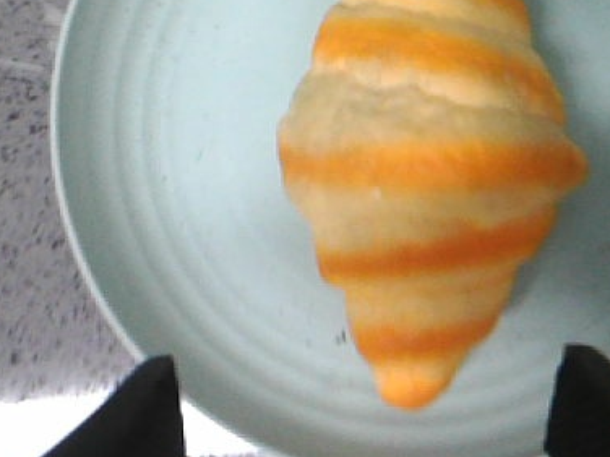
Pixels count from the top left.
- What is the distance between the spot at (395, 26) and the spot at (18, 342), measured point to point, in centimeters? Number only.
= 15.2
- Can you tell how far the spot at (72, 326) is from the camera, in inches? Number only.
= 10.1
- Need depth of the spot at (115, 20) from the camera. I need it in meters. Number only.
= 0.241
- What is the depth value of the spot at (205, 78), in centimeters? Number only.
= 24.8
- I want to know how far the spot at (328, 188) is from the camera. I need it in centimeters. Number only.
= 20.6
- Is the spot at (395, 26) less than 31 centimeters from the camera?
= yes
